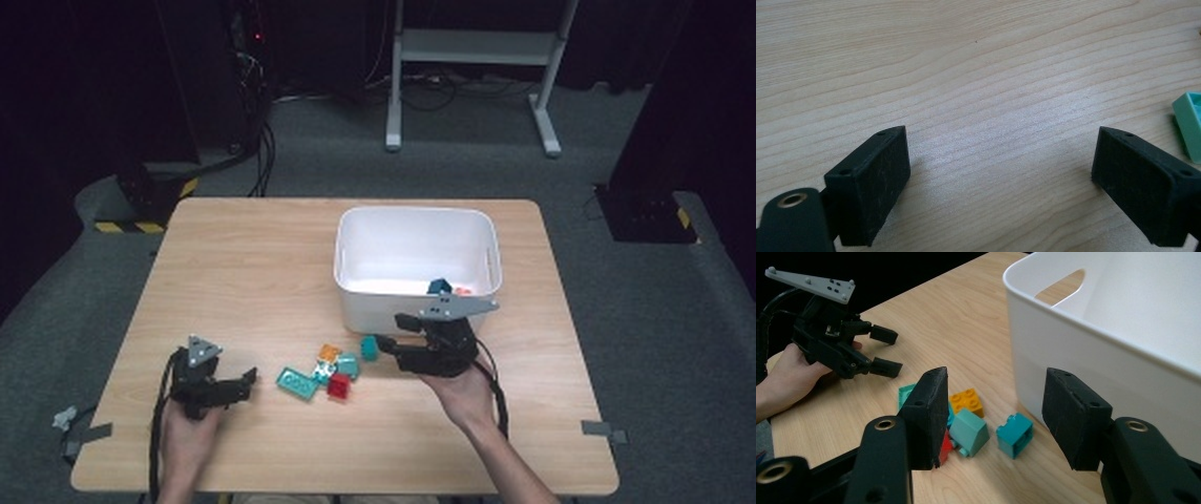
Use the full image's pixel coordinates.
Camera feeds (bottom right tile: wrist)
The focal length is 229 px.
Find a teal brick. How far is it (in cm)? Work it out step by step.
Position in the image: (1014, 434)
Endpoints: (1001, 448), (1028, 418)
Span in pixels = sqrt((1028 - 1001)**2 + (448 - 418)**2) = 40 px
Actual span ~ 4.0 cm
Distance = focal length * actual span / span in pixels = 229 * 4.0 / 40 = 22.9 cm
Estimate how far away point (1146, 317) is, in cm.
25.6
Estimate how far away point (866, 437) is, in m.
0.063
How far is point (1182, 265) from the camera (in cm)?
21.1
